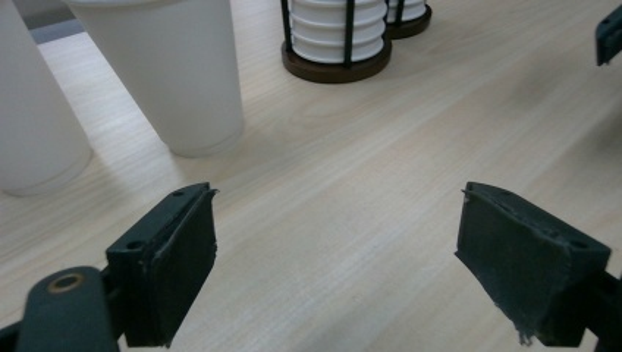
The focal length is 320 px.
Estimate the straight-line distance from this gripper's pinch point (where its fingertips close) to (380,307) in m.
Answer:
0.060

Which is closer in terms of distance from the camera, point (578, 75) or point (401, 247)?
point (401, 247)

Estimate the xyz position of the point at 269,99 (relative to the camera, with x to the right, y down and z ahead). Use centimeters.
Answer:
(-3.5, -6.4, 26.2)

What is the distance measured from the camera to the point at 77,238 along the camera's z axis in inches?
6.87

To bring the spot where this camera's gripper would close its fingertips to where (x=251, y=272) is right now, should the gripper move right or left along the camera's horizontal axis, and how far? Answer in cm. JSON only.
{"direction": "left", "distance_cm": 3.9}

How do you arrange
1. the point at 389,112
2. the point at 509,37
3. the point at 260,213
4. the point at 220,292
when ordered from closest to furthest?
1. the point at 220,292
2. the point at 260,213
3. the point at 389,112
4. the point at 509,37

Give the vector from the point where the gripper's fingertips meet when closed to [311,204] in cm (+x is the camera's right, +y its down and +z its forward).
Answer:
(-0.9, 0.9, 6.9)

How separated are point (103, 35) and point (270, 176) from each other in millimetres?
112

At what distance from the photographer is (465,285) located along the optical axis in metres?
0.144

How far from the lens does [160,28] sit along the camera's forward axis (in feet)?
0.496

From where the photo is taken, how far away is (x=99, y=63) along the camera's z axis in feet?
1.066

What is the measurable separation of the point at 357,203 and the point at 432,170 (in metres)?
0.054

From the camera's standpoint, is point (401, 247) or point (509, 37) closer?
point (401, 247)

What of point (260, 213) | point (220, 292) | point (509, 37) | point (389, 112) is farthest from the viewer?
point (509, 37)

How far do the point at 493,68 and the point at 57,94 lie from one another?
328mm

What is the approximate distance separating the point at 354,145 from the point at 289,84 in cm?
9.7

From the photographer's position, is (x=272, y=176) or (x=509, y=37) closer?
(x=272, y=176)

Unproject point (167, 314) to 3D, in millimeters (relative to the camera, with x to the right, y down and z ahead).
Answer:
(-31, 30, 69)

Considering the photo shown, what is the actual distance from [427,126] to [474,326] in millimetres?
137

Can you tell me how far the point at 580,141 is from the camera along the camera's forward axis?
8.09 inches

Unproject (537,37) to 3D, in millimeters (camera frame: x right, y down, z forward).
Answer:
(225, -139, 314)

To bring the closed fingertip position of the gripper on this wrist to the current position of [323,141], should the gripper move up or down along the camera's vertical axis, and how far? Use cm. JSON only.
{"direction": "up", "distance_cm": 3.2}

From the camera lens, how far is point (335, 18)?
229mm

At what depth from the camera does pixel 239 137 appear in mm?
230

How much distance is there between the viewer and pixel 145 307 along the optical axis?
0.213ft

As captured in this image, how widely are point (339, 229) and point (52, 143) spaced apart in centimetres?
17.8

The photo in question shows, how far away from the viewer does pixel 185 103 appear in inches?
7.28
